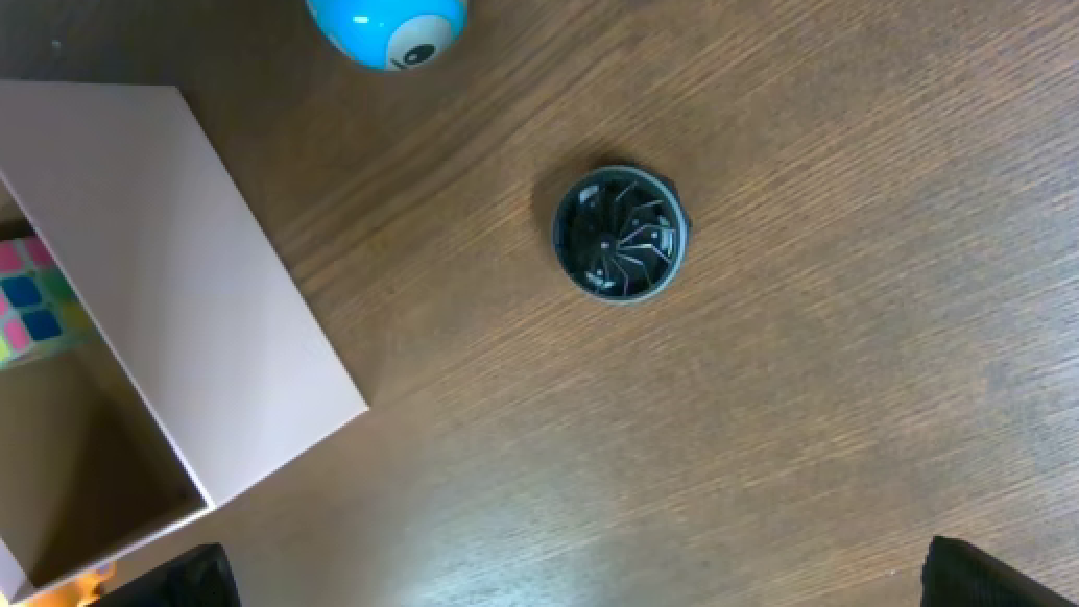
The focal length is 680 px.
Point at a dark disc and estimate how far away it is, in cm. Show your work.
Position in the image: (620, 232)
Edges: (575, 280), (671, 184)
Size in the image = √((671 − 575)² + (280 − 184)²) = 136 px
Actual size ≈ 5.2 cm
Distance from the camera = focal length × actual size / size in the image = 680 × 5.2 / 136 = 26.0 cm
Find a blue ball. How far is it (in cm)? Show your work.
Position in the image: (385, 3)
Edges: (312, 16), (466, 16)
Size in the image = 466 − 312 = 154 px
Actual size ≈ 5.5 cm
Distance from the camera = focal length × actual size / size in the image = 680 × 5.5 / 154 = 24.3 cm
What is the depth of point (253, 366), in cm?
30.1
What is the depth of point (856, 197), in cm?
24.6
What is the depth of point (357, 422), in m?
0.360
